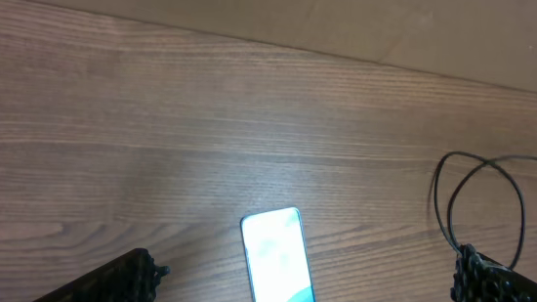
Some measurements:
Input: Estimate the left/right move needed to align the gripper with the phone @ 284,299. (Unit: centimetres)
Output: left by 2.9cm
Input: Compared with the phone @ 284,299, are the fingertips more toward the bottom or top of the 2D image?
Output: top
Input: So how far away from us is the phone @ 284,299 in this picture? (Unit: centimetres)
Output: roughly 38.9cm
